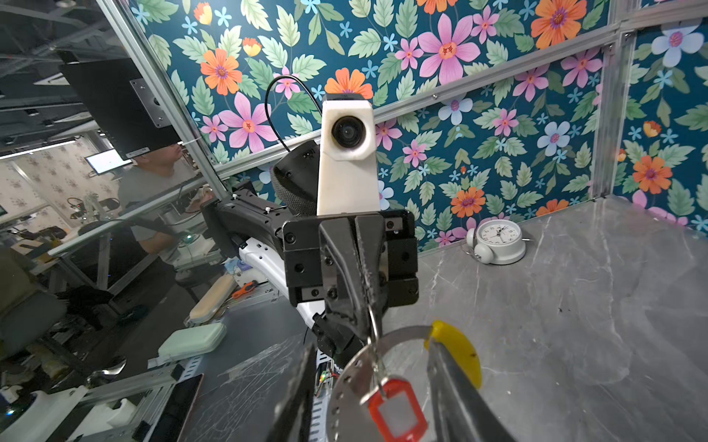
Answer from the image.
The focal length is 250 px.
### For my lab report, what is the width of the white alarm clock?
11.7 cm

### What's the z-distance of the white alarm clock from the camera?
59.8 cm

